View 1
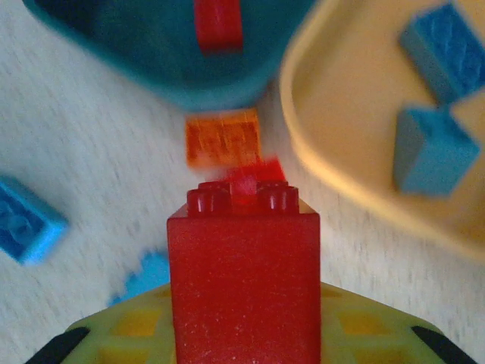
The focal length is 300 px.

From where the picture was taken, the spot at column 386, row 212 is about 140 mm away.
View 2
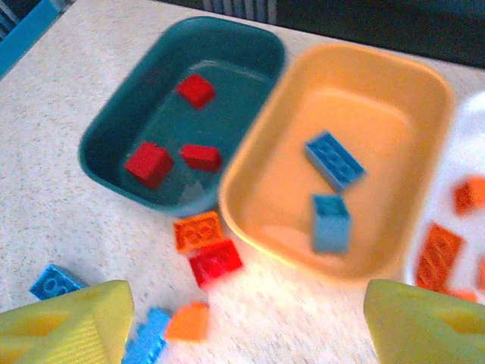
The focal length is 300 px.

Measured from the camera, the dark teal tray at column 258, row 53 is 373 mm away.
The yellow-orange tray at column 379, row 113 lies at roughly 352 mm from the camera.
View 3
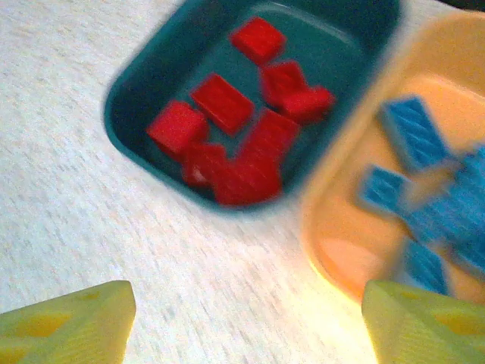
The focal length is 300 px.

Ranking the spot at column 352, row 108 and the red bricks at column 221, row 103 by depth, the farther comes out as the red bricks at column 221, row 103.
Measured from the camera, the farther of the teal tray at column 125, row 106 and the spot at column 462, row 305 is the teal tray at column 125, row 106.
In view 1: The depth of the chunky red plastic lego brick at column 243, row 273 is 59 mm.
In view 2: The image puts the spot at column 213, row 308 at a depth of 291 mm.
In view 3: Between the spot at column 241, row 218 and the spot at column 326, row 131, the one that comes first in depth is the spot at column 326, row 131.
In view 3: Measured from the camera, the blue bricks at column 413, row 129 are 244 mm away.
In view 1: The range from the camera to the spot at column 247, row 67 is 217 mm.
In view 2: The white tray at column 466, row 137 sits 307 mm from the camera.
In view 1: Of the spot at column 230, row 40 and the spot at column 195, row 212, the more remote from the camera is the spot at column 230, row 40.
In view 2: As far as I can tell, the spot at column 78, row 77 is 447 mm from the camera.
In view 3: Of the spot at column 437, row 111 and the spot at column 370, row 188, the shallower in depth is the spot at column 370, row 188.
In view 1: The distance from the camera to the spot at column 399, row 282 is 195 mm.
